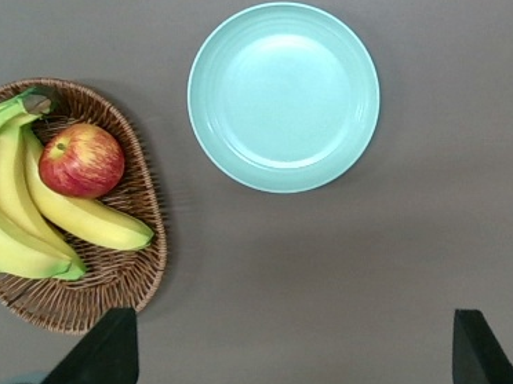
[request] Is the red apple or the pale mint-green plate near (282,79) longer in real life?
[reply] the pale mint-green plate
[request] Which side of the pale mint-green plate near (282,79) is the red apple on in the image, left or right?
[reply] left
[request] To bring the brown wicker basket near (120,278) to the pale mint-green plate near (282,79), should the robot move it toward the left or the right side of the image?
[reply] right
[request] If the robot picked up the red apple and carried it over to the brown wicker basket near (120,278), would it move up or down in the image?
[reply] down
